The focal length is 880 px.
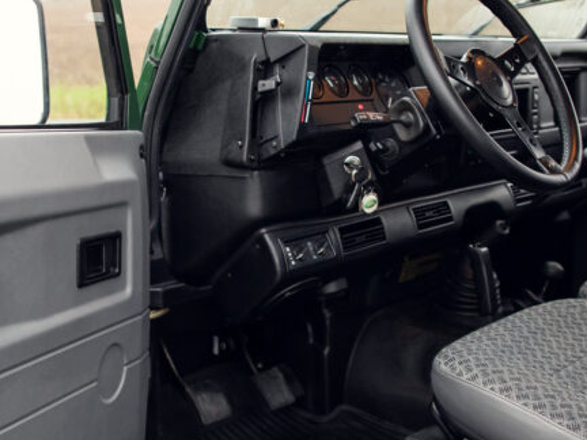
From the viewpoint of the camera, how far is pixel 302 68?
7.06 ft

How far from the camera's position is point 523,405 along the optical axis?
1.74 metres

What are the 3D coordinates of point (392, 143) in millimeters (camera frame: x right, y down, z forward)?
(259, -203, 2360)

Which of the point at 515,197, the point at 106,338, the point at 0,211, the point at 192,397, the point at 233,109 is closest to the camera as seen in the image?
the point at 0,211

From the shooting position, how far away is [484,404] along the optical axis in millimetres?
1787

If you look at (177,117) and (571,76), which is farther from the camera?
(571,76)

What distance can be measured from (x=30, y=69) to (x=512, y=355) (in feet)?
3.85

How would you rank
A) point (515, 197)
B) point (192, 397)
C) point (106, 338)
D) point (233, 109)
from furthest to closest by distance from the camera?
point (515, 197)
point (192, 397)
point (233, 109)
point (106, 338)

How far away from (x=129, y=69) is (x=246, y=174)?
0.49 metres

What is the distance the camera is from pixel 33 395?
1.47 meters

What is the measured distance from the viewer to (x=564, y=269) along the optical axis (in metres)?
3.82

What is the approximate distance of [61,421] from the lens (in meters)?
1.55

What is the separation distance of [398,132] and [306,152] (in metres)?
0.25

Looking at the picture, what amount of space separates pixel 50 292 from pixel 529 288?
8.71ft

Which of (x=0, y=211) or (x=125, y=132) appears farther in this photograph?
(x=125, y=132)

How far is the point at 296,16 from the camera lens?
2.60 metres

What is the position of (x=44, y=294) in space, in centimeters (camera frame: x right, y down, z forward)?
(-43, 13, 149)

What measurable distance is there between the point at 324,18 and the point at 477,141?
2.62 feet

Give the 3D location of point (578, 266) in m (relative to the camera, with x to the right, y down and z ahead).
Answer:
(1.23, 0.21, 3.89)

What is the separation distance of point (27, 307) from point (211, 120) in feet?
2.93

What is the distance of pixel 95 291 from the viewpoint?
64.4 inches

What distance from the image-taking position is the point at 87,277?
1607mm

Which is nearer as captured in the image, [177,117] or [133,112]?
[133,112]
